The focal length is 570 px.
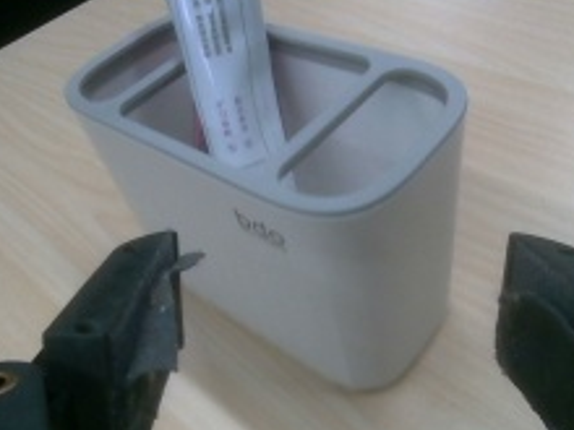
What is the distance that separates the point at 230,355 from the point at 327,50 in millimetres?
140

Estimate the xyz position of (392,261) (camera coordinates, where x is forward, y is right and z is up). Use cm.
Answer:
(17.9, 3.3, -1.5)

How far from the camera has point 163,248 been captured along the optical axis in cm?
9.3

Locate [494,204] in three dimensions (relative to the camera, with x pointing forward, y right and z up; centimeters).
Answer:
(29.4, 10.8, 0.5)

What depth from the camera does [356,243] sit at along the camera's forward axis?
0.537 feet

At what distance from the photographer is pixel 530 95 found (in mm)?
352

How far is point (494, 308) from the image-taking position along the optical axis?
0.824ft

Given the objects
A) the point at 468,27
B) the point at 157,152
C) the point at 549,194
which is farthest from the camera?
the point at 468,27

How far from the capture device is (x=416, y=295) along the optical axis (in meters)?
0.205

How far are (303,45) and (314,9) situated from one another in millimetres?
277

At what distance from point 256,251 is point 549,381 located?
120 millimetres

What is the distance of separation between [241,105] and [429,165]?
0.082 metres

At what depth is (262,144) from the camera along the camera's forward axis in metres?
0.225

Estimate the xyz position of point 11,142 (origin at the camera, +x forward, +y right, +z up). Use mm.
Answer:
(421, -203, 54)

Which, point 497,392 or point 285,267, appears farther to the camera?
point 497,392

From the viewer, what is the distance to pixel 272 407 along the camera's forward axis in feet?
0.779

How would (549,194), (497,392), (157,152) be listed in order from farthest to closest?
(549,194) > (497,392) > (157,152)

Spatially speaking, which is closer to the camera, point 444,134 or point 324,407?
point 444,134

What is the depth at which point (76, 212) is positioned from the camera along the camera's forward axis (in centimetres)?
35.0

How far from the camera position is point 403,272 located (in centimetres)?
18.7

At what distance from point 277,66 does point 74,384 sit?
7.50 inches

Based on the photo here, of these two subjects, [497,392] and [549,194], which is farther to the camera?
[549,194]
